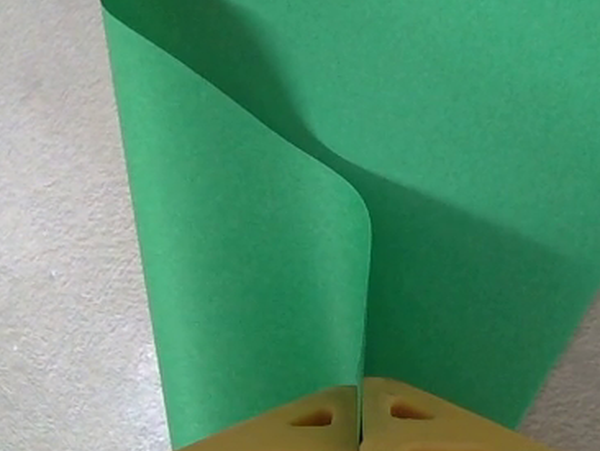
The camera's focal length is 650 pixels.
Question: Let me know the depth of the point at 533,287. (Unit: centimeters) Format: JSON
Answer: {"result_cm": 9.0}

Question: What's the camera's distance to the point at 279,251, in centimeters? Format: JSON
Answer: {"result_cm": 10.7}

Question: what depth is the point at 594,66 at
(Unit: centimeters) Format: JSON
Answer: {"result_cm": 8.6}

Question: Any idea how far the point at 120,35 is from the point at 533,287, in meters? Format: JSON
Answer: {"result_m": 0.085}

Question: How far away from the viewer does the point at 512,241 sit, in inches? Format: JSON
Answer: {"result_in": 3.6}

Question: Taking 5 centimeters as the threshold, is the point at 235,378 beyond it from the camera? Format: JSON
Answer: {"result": true}

